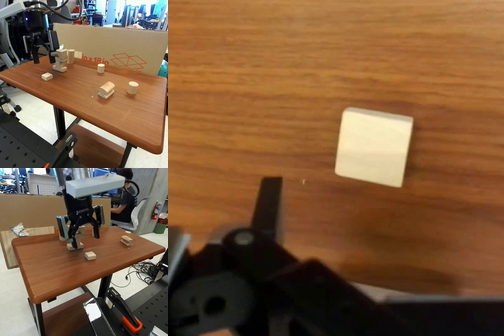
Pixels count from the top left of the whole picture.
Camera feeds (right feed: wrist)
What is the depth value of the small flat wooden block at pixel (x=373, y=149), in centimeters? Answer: 21.5
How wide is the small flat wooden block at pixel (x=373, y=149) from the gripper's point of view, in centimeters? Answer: 3.3
